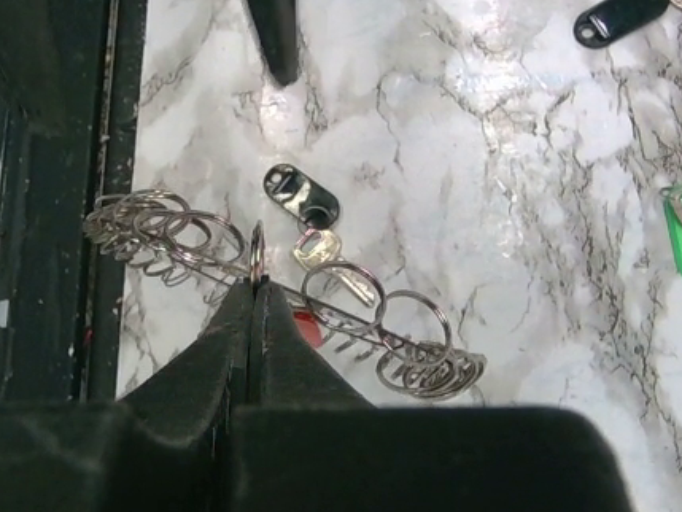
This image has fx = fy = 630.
**Looking at this photo, what's the depth of the spot at <29, 164>?**
In camera coordinates, the spot at <29, 164> has a depth of 37.4 centimeters.

**Which one's nearer, the spot at <617, 426> or the spot at <69, 266>?**
Looking at the spot at <617, 426> and the spot at <69, 266>, the camera sits closer to the spot at <617, 426>.

**What's the distance to the spot at <336, 349> from the camera position?**
The estimated depth of the spot at <336, 349> from the camera is 32.9 centimeters.

